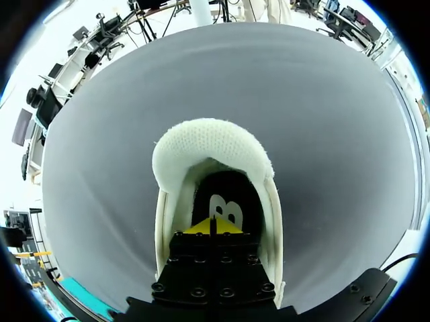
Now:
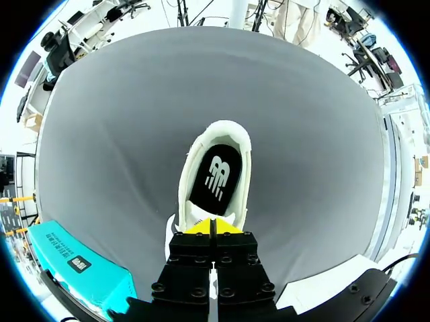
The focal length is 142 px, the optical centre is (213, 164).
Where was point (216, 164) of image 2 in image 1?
[218, 208]
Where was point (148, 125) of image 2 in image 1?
[123, 167]
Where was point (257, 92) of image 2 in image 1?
[248, 81]
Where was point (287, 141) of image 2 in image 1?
[311, 133]
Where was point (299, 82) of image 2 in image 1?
[293, 56]
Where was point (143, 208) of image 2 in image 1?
[144, 270]
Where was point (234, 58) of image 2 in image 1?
[206, 53]
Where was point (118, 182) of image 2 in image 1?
[110, 241]
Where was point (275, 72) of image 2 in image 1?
[261, 53]
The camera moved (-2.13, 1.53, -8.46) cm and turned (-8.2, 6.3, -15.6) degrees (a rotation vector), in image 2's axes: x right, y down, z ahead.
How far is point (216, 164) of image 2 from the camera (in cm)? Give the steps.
Same point in image 1: (218, 208)
Lens distortion: small
Corrected for the turn = (218, 208) rotated by (8.2, -6.3, 15.6) degrees = (194, 185)
Disparity in x = 194 − 216 = -22 px
Pixels from centre = 194 − 213 = -19 px
Depth = (focal length × move right − pixels from centre × move ahead) / disparity = (142 × (-2.13) − (-19) × (-8.46)) / (-22) = (-302.46 − 160.74) / (-22) = -463.2 / (-22) = 21.1 cm
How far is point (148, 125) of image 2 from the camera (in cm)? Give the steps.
Same point in image 1: (123, 167)
Lens distortion: too large to triangulate
Depth ≈ 24.4 cm
